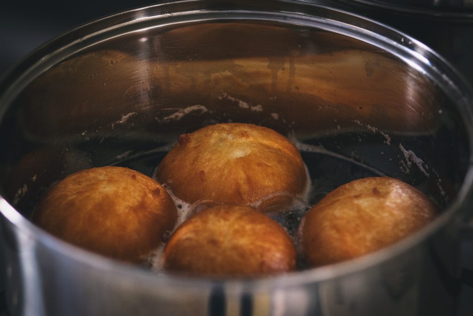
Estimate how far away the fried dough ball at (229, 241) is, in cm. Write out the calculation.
Edge pixels: (164, 250), (295, 249)
Physical size ≈ 6.5 cm
Size in pixels = √((295 − 164)² + (250 − 249)²) = 131 px
Focal length ≈ 930 px
Distance from the camera = focal length × physical size ÷ size in pixels = 930 × 6.5 ÷ 131 = 46.1 cm
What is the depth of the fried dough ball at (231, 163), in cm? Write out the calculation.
Edge pixels: (155, 174), (307, 174)
Physical size ≈ 8.7 cm
Size in pixels = 307 − 155 = 152 px
Distance from the camera = focal length × physical size ÷ size in pixels = 930 × 8.7 ÷ 152 = 53.2 cm
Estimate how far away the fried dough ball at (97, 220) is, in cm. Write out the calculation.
Edge pixels: (50, 188), (170, 231)
Physical size ≈ 6.7 cm
Size in pixels = √((170 − 50)² + (231 − 188)²) = 127 px
Distance from the camera = focal length × physical size ÷ size in pixels = 930 × 6.7 ÷ 127 = 49.1 cm
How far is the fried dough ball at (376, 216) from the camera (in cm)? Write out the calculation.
Edge pixels: (302, 250), (430, 200)
Physical size ≈ 7.1 cm
Size in pixels = √((430 − 302)² + (250 − 200)²) = 137 px
Distance from the camera = focal length × physical size ÷ size in pixels = 930 × 7.1 ÷ 137 = 48.2 cm
